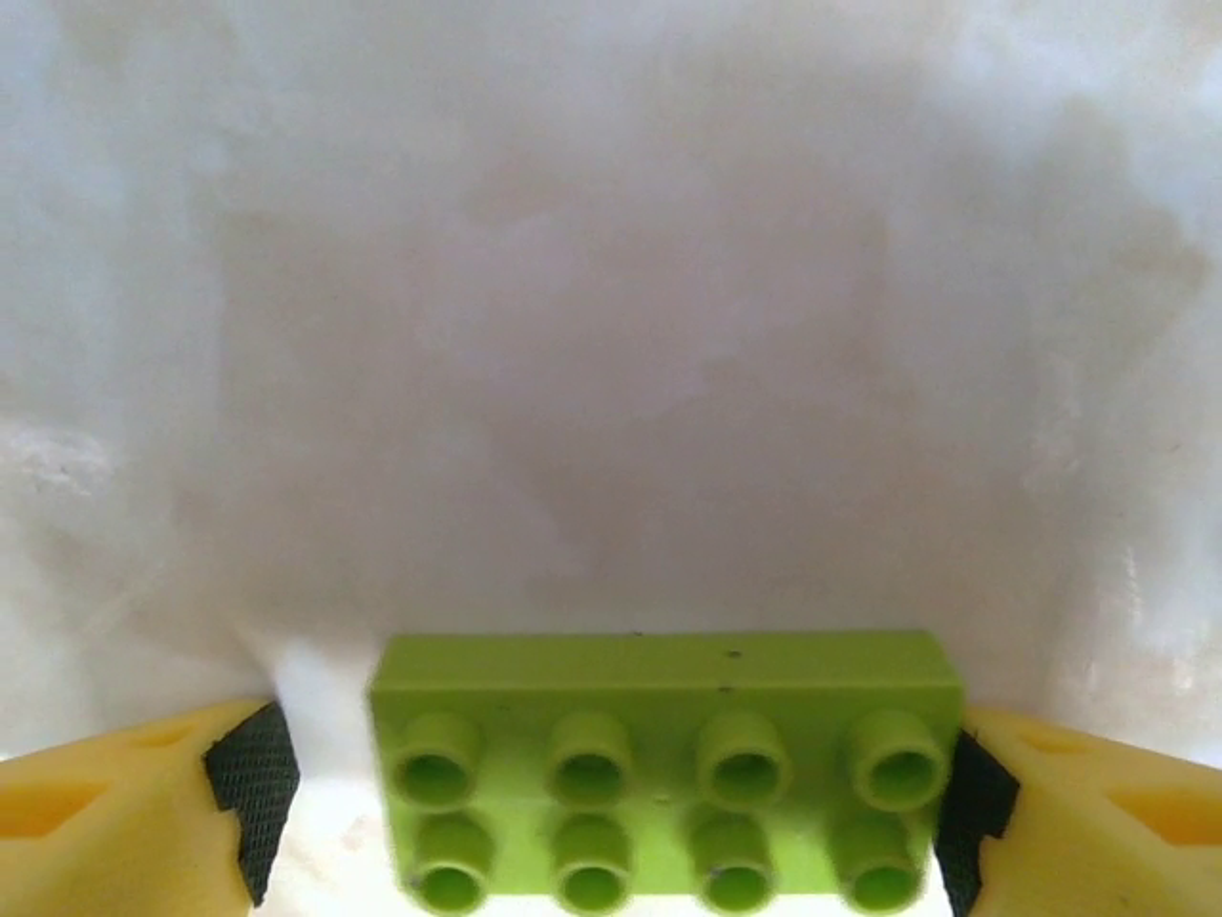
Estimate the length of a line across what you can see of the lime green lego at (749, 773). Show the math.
True size ~ 5.8 cm
Edge pixels: (382, 773), (948, 773)
Size in pixels = 948 - 382 = 566 px
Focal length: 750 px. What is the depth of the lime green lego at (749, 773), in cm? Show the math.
Depth = focal length * true size / size in pixels = 750 * 5.8 / 566 = 7.7 cm
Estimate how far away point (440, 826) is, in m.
0.081
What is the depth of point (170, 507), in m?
0.082
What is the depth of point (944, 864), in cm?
8.9
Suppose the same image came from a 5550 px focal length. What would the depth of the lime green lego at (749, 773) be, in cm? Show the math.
Depth = focal length * true size / size in pixels = 5550 * 5.8 / 566 = 56.9 cm
